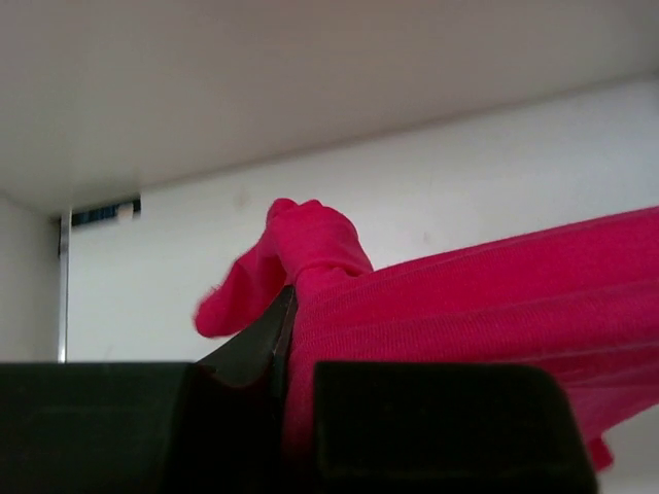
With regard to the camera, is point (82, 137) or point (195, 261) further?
point (195, 261)

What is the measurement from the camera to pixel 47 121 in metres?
0.456

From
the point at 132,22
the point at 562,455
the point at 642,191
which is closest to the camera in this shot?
the point at 562,455

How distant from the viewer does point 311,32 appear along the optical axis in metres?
0.412

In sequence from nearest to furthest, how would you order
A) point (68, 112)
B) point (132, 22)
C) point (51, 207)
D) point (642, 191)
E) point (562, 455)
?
point (562, 455)
point (132, 22)
point (68, 112)
point (642, 191)
point (51, 207)

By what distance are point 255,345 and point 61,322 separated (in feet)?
1.965

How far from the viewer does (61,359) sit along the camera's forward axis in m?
0.545

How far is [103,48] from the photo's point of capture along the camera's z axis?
1.258 ft

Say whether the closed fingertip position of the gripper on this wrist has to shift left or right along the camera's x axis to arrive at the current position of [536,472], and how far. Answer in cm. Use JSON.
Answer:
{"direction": "right", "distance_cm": 2.1}

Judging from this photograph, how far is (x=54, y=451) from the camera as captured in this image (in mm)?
30

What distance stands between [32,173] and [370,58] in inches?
18.11

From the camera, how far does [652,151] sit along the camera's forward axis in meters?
0.547

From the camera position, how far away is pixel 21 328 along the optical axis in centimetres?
53.6

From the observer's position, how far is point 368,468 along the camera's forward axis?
2.9 centimetres

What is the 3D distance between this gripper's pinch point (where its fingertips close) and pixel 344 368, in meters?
0.115

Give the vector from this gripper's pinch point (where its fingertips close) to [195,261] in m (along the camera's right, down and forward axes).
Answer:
(-0.172, -0.001, 0.416)

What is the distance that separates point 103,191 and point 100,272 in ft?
0.394

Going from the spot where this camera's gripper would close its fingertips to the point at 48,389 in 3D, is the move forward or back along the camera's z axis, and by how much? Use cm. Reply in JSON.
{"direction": "back", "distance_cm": 11.6}

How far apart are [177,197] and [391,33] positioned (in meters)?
0.370

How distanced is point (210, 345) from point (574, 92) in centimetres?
62.7

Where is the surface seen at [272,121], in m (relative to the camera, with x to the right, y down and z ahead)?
(-0.064, -0.168, 0.527)

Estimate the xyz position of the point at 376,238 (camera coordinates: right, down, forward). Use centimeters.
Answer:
(7.4, -1.7, 54.8)

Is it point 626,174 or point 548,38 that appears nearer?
point 548,38

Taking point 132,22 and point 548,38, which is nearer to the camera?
point 132,22

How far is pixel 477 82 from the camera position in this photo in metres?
0.529

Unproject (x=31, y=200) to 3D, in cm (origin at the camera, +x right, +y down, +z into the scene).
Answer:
(-42.1, -7.4, 57.9)

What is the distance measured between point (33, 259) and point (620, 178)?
830 mm
